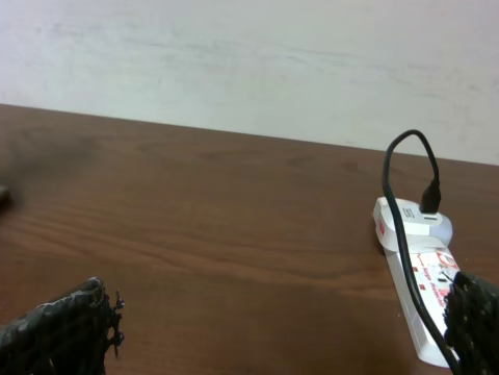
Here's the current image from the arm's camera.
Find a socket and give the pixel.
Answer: (425, 281)
